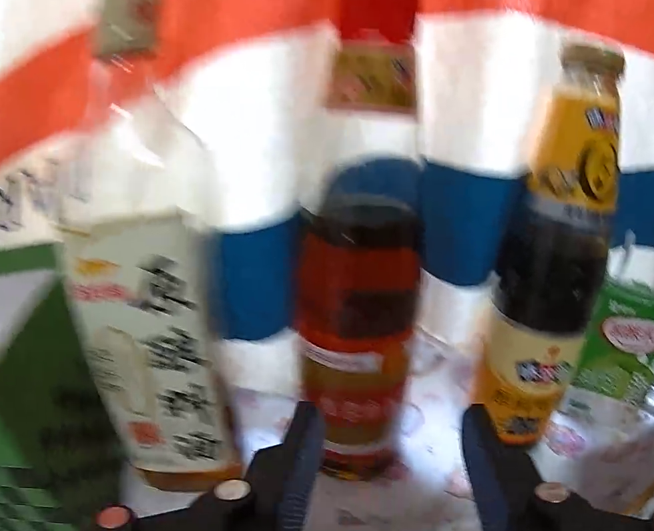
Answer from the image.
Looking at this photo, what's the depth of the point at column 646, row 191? 214 millimeters
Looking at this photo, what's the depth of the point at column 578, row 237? 165 millimeters
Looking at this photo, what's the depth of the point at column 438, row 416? 262 millimeters
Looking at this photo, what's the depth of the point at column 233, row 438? 199 millimeters
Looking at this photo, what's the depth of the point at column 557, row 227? 168 millimeters
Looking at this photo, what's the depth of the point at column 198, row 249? 155 millimeters
